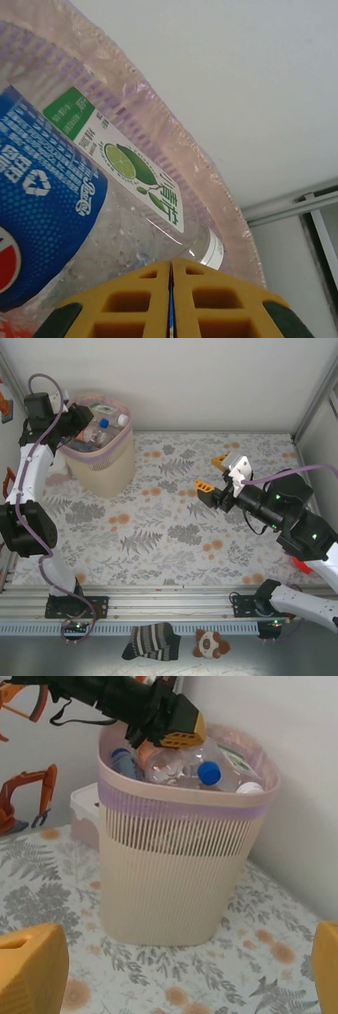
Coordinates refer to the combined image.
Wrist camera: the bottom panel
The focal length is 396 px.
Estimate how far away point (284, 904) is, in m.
0.765
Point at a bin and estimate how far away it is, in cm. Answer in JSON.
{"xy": [166, 879], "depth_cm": 54.1}
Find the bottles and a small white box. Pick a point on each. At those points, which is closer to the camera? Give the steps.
Bottles: pixel (202, 764), depth ~ 55.0 cm
Small white box: pixel (86, 804), depth ~ 79.0 cm
Compare the depths: 55.0 < 79.0
Closer: bottles
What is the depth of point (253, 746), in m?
0.645
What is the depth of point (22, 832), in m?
0.890
